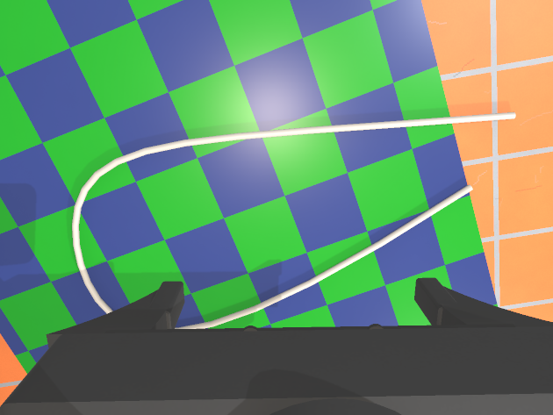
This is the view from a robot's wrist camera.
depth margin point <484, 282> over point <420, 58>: 43 millimetres.
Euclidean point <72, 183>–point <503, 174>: 266 millimetres.
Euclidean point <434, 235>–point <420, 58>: 110 millimetres.
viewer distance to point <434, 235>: 269 millimetres.
